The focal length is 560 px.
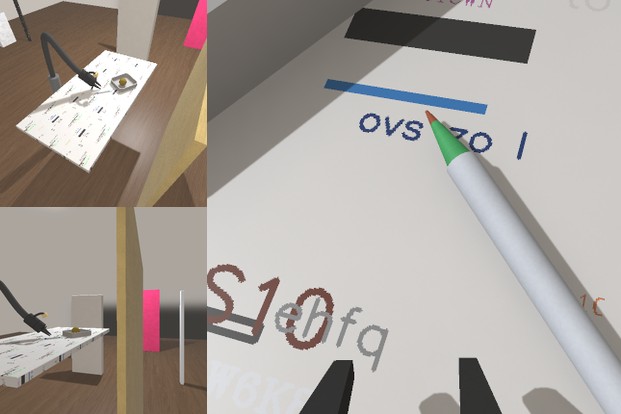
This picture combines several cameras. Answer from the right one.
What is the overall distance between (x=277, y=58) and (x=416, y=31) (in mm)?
45

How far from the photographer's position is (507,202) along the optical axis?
139 millimetres

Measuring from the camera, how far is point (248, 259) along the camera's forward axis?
5.96 inches

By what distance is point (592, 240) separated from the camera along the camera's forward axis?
0.139 m

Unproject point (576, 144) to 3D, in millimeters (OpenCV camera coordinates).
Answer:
(45, -17, 151)

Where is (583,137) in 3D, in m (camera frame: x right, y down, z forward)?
(0.047, -0.019, 0.152)

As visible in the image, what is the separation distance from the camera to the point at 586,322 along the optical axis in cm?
12.2

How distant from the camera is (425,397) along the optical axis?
0.129 m

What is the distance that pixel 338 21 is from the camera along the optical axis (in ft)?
0.601

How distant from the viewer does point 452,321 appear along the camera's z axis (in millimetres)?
135

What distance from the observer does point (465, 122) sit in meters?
0.160

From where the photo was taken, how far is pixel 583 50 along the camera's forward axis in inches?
6.50

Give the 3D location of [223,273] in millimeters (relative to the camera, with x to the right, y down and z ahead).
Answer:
(-51, 18, 151)

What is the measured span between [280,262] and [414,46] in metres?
0.079
